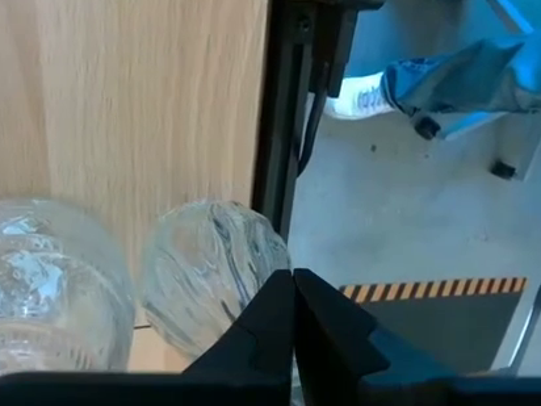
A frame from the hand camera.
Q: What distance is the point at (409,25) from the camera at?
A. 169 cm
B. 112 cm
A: B
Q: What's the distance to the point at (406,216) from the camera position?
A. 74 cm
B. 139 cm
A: B
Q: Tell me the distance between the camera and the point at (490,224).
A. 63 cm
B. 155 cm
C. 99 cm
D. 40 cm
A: B
